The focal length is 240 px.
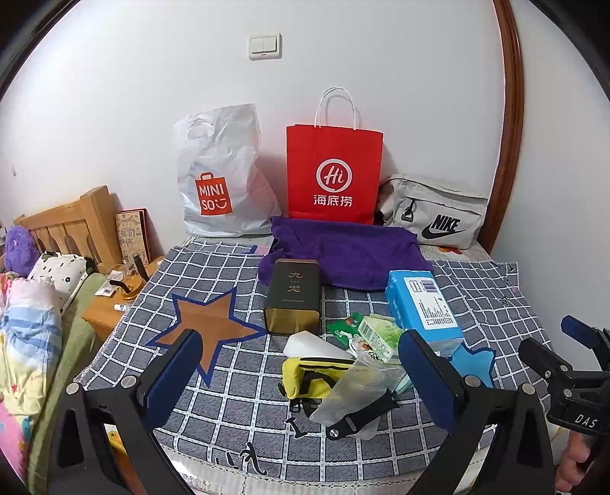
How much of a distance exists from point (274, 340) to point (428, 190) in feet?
1.704

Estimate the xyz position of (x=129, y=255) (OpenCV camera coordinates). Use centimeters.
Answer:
(-69.4, -3.5, 76.0)

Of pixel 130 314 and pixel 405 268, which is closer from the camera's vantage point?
pixel 130 314

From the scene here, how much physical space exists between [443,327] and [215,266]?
0.446 metres

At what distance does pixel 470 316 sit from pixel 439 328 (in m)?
0.147

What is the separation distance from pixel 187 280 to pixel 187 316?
0.354 ft

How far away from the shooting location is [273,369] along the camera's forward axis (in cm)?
29.6

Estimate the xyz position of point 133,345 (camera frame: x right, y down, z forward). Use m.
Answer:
(-0.274, 0.133, 0.294)

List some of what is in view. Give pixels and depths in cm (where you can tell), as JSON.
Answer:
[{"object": "red paper bag", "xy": [334, 168], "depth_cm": 51.6}, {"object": "dark tin", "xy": [294, 301], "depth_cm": 32.5}, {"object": "checked cloth", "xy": [236, 385], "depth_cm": 27.3}, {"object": "brown star", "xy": [208, 328], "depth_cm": 34.9}, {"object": "purple plush toy", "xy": [17, 246]}, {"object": "white plastic bag", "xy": [221, 171], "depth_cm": 45.1}]

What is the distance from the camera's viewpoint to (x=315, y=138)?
480 millimetres

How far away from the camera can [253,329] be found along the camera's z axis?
35.6 cm

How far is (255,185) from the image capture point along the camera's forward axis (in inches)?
19.73

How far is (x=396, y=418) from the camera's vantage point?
235mm

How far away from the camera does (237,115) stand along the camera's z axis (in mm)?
392

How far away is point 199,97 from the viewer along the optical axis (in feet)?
1.667

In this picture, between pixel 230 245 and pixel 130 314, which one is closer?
pixel 130 314

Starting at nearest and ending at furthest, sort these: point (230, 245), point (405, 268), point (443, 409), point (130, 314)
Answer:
point (443, 409)
point (130, 314)
point (405, 268)
point (230, 245)

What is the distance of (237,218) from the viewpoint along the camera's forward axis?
0.529 metres
